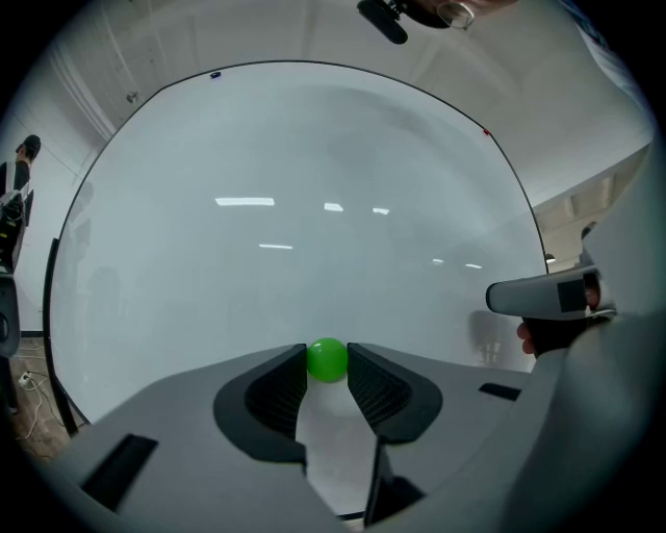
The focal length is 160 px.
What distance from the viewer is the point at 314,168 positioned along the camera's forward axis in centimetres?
13.8

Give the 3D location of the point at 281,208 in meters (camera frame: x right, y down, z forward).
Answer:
(-0.042, -0.048, 0.124)

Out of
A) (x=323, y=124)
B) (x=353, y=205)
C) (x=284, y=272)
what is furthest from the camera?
(x=323, y=124)

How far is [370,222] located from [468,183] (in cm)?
20.2

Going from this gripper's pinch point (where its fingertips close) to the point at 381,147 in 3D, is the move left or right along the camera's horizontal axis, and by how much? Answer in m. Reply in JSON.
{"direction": "right", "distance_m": 0.052}

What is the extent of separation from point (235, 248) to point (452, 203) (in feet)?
0.778

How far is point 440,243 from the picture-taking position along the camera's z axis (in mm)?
142

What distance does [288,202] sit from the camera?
0.413ft

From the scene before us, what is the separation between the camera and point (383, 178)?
148 mm

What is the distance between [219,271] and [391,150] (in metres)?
0.225

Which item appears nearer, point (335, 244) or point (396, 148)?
point (335, 244)

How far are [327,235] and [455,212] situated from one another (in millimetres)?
161

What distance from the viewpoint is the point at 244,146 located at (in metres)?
0.134

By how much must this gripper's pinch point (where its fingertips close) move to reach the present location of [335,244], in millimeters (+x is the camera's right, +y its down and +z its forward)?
(-5, -71, 14)

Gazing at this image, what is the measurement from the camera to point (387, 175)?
0.150 meters

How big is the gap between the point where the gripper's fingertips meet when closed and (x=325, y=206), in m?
0.107

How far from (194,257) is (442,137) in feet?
1.302

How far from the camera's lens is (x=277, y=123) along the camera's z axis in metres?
0.148

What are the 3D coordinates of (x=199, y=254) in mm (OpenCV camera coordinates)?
(-108, -9, 106)

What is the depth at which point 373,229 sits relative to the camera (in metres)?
0.132

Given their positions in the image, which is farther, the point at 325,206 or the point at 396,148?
the point at 396,148

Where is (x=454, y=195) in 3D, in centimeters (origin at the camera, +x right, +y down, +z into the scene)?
(15.8, -9.2, 16.4)

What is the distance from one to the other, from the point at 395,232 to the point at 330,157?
102 millimetres

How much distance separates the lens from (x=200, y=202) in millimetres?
114

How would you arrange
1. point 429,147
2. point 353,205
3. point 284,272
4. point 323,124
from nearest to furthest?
1. point 284,272
2. point 353,205
3. point 323,124
4. point 429,147

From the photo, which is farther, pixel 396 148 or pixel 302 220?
pixel 396 148
